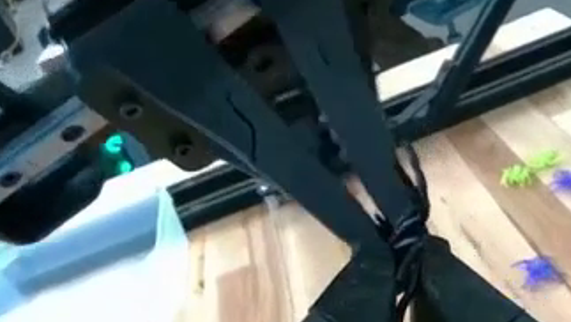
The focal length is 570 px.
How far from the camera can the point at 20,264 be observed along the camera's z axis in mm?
604

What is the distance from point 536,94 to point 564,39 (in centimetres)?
8.1

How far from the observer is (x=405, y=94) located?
63.5 cm

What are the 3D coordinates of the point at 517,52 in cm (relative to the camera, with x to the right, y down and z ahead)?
(26.0, -12.2, 61.8)

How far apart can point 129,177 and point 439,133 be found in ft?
1.305

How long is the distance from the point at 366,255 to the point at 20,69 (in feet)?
17.822

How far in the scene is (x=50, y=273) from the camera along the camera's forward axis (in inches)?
23.90

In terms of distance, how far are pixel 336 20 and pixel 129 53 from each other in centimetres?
4.5

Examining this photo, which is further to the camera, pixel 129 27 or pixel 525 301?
pixel 525 301

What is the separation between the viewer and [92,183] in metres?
0.181

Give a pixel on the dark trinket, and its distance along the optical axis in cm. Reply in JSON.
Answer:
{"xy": [400, 246], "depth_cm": 10.2}

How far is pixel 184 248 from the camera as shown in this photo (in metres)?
0.571

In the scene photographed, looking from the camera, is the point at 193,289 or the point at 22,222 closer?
the point at 22,222

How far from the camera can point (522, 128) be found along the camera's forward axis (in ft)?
1.766

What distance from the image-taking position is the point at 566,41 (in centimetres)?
60.0

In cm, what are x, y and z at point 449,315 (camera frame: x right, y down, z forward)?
(2.1, 2.0, 7.2)

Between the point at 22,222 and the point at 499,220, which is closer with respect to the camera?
the point at 22,222

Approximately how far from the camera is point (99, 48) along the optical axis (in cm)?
12.7
